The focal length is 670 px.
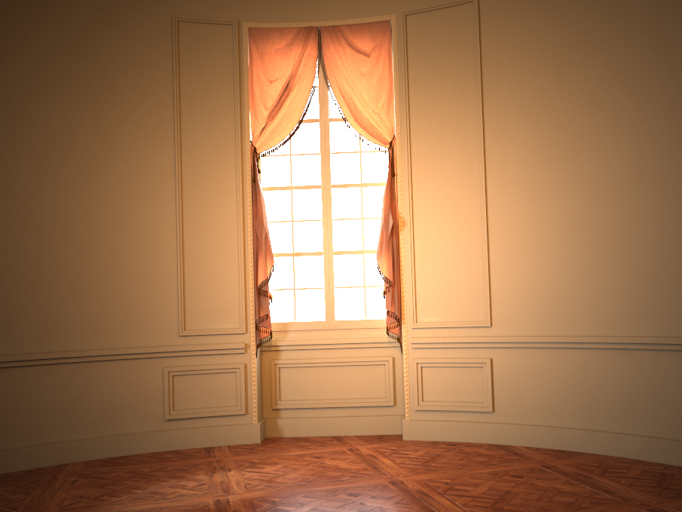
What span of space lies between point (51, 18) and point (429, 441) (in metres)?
4.69

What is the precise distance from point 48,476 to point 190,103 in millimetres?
3260

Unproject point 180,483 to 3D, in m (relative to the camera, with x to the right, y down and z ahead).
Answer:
(-1.10, 1.55, 4.55)

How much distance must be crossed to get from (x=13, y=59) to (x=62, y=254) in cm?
156

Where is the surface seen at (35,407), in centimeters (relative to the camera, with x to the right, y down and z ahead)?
(-238, 119, 528)

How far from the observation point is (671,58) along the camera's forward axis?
464cm

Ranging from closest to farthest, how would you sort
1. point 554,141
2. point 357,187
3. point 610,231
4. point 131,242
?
point 610,231, point 554,141, point 131,242, point 357,187

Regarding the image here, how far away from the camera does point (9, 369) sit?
5188 millimetres

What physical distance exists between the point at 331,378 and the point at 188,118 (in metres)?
2.65

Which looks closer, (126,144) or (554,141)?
(554,141)

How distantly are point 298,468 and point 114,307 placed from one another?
2.10 m

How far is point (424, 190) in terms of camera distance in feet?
19.2

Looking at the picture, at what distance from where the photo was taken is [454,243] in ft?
18.7

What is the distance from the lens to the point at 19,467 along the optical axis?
5138 mm

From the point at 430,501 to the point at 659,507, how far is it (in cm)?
127

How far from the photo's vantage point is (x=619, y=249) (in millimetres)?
4894

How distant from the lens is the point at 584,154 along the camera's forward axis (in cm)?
513

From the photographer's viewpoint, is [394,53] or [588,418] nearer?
[588,418]

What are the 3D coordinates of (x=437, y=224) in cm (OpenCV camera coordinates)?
(84, -27, 579)

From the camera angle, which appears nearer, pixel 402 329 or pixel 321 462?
pixel 321 462

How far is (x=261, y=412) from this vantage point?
6.07 m

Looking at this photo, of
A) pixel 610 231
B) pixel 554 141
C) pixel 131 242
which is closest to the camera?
pixel 610 231

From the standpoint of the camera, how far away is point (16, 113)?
5396mm
